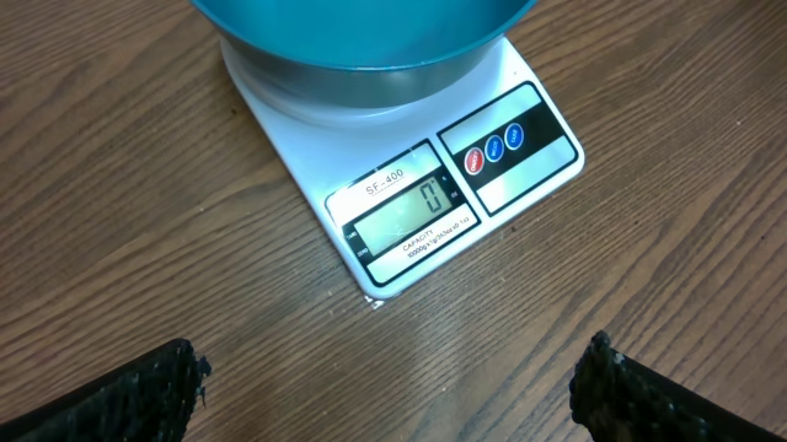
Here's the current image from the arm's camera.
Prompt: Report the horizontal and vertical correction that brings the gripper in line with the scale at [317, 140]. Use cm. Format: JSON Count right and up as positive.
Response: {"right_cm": -4.1, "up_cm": 1.7}

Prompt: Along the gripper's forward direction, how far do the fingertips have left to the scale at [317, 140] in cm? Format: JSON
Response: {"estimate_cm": 14.3}

